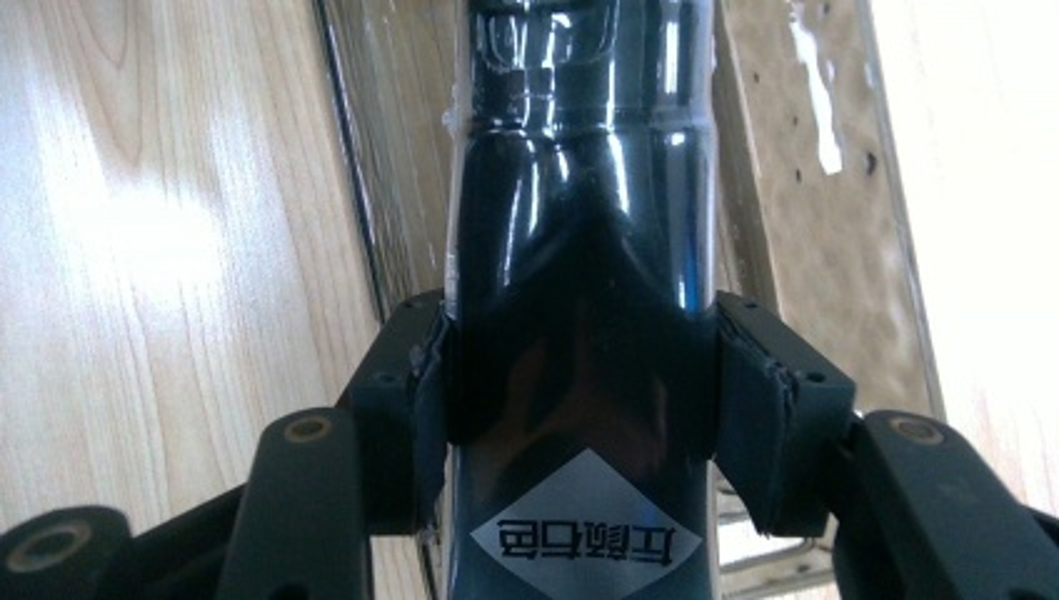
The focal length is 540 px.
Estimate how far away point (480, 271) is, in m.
0.09
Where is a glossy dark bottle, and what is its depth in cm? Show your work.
Position in the image: (583, 418)
Edges: (448, 300), (710, 300)
Size in pixels = 710 − 448 = 262 px
Actual size ≈ 4.2 cm
Depth = focal length × actual size / size in pixels = 540 × 4.2 / 262 = 8.7 cm
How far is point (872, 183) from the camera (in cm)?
16.3
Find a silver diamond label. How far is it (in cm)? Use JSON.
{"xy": [583, 536], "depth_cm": 8.5}
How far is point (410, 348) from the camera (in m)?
0.08
